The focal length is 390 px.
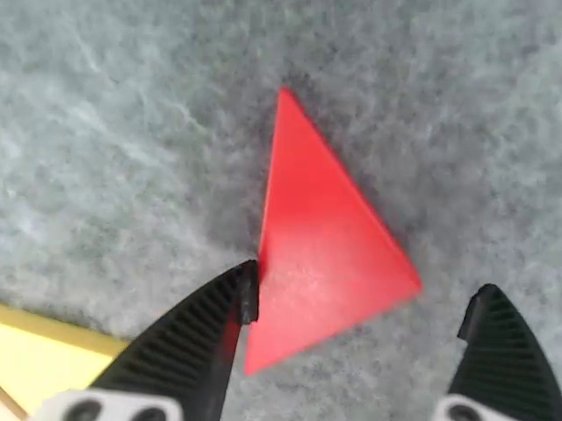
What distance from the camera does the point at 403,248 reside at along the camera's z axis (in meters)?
0.122

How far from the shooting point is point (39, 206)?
12.3 cm

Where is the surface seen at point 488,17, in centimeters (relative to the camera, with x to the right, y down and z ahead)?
(4.9, -4.8, 9.8)

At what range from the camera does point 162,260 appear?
12.8 cm

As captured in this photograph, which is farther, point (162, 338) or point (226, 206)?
point (226, 206)

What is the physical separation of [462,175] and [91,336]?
0.131 meters

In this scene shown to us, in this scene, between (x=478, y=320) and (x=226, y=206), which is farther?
(x=226, y=206)

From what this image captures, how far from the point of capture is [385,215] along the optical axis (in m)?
0.119

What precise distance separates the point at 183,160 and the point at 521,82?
0.306 feet

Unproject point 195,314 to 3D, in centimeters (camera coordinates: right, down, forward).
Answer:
(-2.3, 2.5, 9.7)

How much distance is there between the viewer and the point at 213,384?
3.33 inches

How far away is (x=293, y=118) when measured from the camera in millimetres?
104

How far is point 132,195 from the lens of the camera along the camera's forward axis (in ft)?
0.393

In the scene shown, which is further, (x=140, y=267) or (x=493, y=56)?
(x=140, y=267)

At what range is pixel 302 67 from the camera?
104 mm

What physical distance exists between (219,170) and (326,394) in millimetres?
92

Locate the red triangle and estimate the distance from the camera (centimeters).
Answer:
(320, 246), 11.3 centimeters

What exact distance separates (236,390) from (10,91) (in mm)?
122
